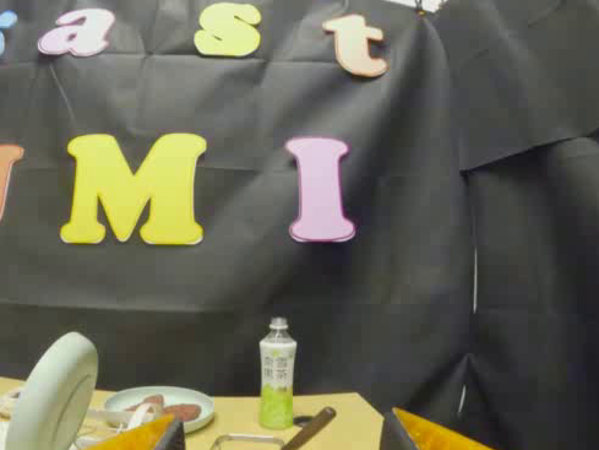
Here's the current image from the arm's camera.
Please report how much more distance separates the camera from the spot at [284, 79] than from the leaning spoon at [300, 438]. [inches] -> 31.5 inches.
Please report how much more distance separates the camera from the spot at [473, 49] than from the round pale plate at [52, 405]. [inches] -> 32.0 inches.
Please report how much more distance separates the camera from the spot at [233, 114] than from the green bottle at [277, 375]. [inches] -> 16.8 inches.
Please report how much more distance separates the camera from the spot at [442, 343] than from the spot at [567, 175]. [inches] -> 9.6 inches.
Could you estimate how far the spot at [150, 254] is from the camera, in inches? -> 33.8 inches.
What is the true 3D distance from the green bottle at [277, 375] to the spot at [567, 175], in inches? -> 30.0 inches.
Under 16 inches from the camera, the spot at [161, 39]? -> No.
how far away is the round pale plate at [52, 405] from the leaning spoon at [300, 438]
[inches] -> 8.2 inches.
